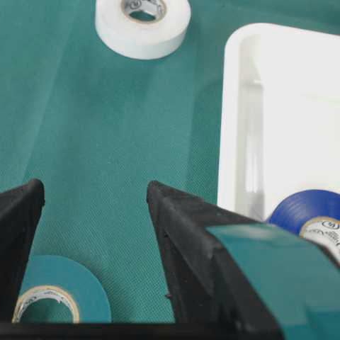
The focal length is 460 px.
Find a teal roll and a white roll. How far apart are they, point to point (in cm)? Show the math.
Teal roll: pixel (67, 290), depth ≈ 25.5 cm
White roll: pixel (143, 24), depth ≈ 34.9 cm
Gap in the image plane ≈ 18.6 cm
Depth gap = 34.9 − 25.5 = 9.4 cm
Total distance = √(gap in the image plane² + depth gap²) = √(18.6² + 9.4²) = 20.8 cm
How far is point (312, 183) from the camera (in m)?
0.31
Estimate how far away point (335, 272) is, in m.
0.07
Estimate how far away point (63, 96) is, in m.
0.34
